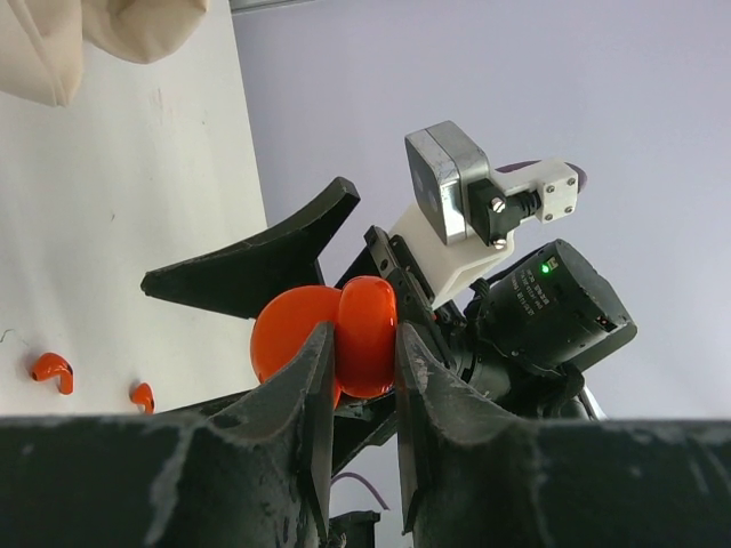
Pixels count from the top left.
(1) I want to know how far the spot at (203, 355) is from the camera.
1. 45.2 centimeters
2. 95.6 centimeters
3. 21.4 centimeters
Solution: 1
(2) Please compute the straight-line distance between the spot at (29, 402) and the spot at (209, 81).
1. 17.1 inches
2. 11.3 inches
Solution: 1
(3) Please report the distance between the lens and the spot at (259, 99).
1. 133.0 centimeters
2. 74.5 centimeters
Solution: 2
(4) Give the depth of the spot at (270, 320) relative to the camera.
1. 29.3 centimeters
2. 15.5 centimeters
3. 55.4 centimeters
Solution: 2
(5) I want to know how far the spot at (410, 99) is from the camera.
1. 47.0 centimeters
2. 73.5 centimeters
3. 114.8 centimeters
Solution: 2
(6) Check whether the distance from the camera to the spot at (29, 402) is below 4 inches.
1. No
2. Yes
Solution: 1
